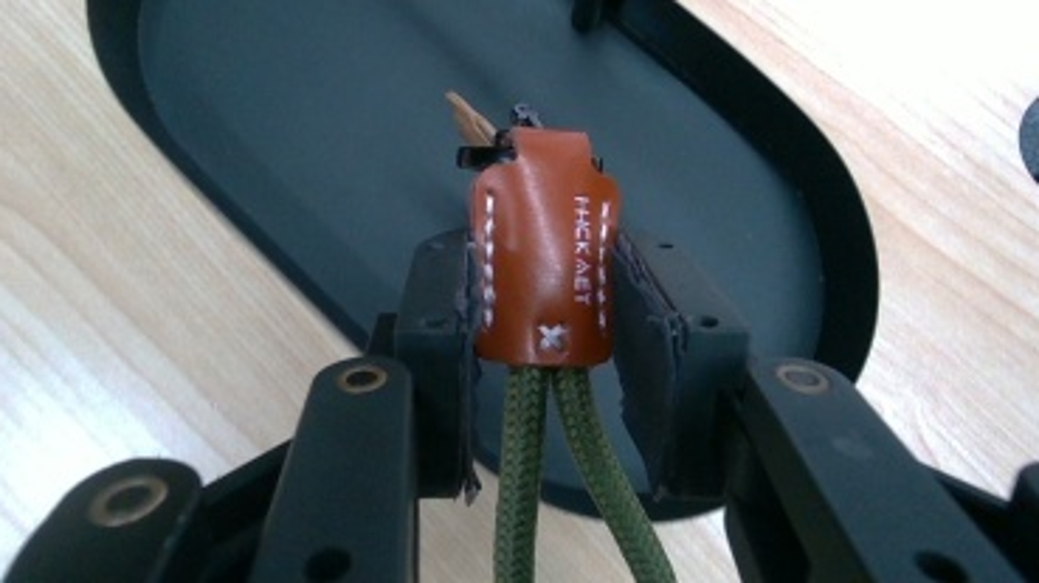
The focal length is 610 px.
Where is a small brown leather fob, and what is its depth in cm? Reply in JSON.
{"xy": [544, 195], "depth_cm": 9.6}
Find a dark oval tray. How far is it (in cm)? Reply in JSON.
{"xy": [297, 23], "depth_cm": 23.6}
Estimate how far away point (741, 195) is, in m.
0.221
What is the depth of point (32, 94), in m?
0.234
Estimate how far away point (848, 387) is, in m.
0.068
